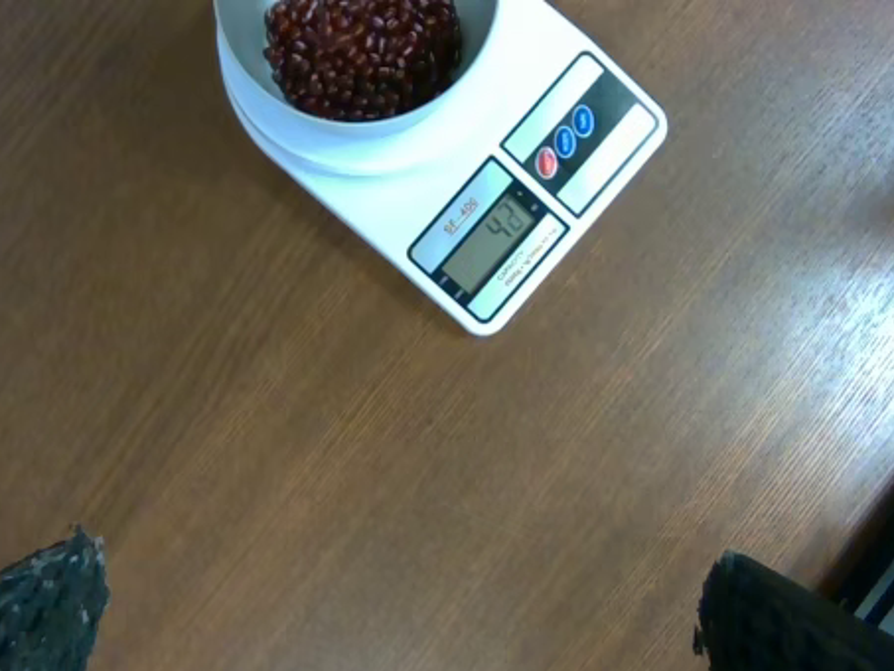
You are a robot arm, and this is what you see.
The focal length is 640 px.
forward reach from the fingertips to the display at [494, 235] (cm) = 25
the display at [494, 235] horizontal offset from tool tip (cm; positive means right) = 4
